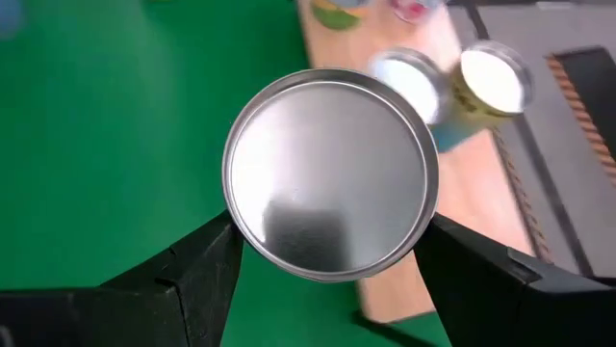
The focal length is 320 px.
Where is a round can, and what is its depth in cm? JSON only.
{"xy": [330, 158], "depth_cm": 9.9}
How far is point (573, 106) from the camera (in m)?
1.743
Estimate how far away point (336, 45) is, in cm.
36.5
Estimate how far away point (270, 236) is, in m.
0.092
